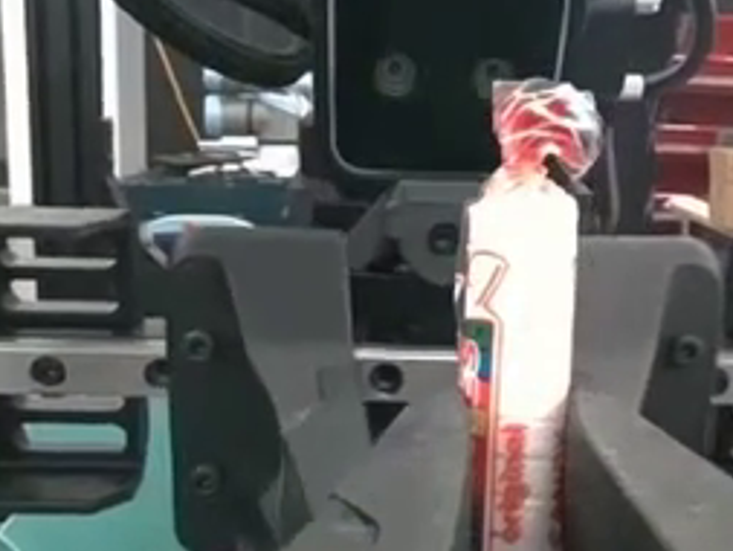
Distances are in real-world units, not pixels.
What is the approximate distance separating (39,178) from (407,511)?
0.56 metres

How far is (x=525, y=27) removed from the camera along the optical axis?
164mm

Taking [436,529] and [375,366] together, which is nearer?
[436,529]

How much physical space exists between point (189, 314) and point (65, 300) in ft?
0.12

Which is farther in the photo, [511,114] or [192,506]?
[192,506]

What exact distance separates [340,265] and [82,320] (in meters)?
0.06

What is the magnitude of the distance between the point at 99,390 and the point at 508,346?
9.8cm

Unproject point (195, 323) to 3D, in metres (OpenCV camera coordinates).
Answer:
(-0.027, 0.007, 0.151)

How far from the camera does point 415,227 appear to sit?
6.82 inches

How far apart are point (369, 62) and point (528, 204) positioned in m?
0.08

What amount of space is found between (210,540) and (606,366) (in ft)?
0.24

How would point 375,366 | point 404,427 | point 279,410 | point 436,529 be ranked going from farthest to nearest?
point 375,366, point 279,410, point 404,427, point 436,529

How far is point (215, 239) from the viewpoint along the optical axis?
5.87 inches

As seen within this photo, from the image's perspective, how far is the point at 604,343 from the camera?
14.2cm

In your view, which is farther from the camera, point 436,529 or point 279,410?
point 279,410

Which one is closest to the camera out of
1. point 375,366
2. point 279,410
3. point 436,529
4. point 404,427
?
point 436,529

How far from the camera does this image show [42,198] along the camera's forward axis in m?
0.59

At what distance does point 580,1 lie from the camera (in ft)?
0.53

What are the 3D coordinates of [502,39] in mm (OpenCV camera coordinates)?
(25, -42, 165)

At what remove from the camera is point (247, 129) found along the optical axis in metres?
2.70

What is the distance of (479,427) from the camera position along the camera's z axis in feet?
0.32

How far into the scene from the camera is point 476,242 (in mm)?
102

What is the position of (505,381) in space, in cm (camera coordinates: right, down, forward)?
(1.5, 1.1, 9.8)
